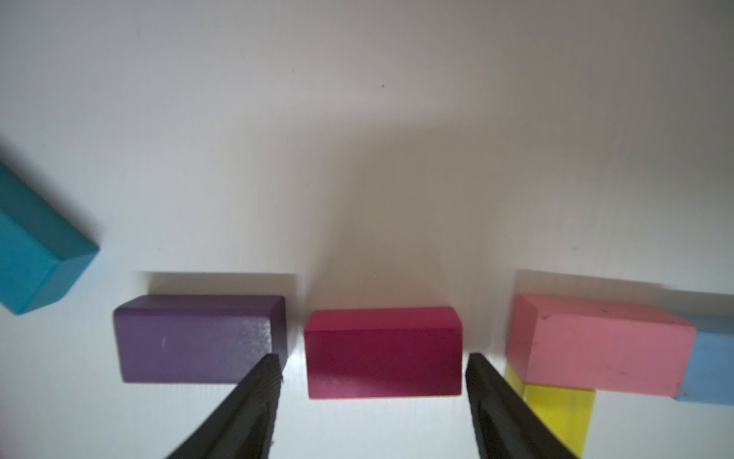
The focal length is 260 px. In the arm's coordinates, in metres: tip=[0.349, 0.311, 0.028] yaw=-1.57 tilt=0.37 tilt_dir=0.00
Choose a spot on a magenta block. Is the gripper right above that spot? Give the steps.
Magenta block: pixel (383, 338)
Where the gripper would land: (369, 374)
Error right in the picture ≈ 0.005 m
Error up in the picture ≈ 0.013 m
Picture right, in the arm's axes = (cos(yaw), sin(yaw)) = (cos(-1.57), sin(-1.57)) = (0.001, -1.000)
Picture up, in the arm's axes = (-sin(yaw), cos(yaw)) = (1.000, 0.001)
Move = error right × picture right + error up × picture up = 0.005 × (0.001, -1.000) + 0.013 × (1.000, 0.001) = (0.013, -0.005) m
Target = tip + move = (0.349, 0.311) + (0.013, -0.005) = (0.362, 0.306) m
Length of the move = √(0.013² + (-0.005)²) = 0.014 m
Lined up (within 0.02 m)? 0.014 < 0.02, so yes
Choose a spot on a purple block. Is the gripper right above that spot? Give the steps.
Purple block: pixel (198, 341)
Where the gripper would land: (369, 374)
Error right in the picture ≈ -0.065 m
Error up in the picture ≈ 0.009 m
Picture right, in the arm's axes = (cos(yaw), sin(yaw)) = (cos(-1.57), sin(-1.57)) = (0.001, -1.000)
Picture up, in the arm's axes = (-sin(yaw), cos(yaw)) = (1.000, 0.001)
Move = error right × picture right + error up × picture up = -0.065 × (0.001, -1.000) + 0.009 × (1.000, 0.001) = (0.009, 0.065) m
Target = tip + move = (0.349, 0.311) + (0.009, 0.065) = (0.358, 0.376) m
Length of the move = √(0.009² + 0.065²) = 0.066 m
Lined up (within 0.02 m)? 0.066 ≥ 0.02, so no
